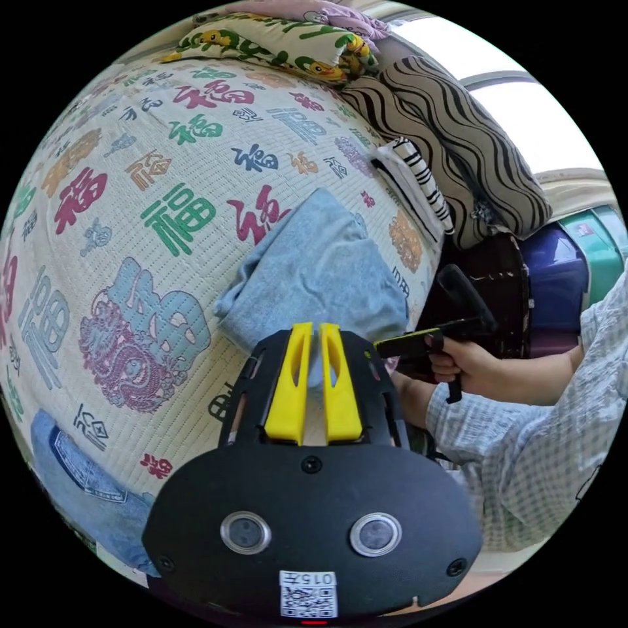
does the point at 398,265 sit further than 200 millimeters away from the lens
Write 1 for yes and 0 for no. 1
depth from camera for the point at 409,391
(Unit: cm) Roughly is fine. roughly 50 centimeters
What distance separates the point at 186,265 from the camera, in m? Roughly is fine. roughly 0.20 meters
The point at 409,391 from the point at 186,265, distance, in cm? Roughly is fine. roughly 62 centimeters
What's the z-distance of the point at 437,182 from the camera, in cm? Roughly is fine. roughly 59 centimeters
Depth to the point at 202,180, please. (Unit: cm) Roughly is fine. roughly 20 centimeters
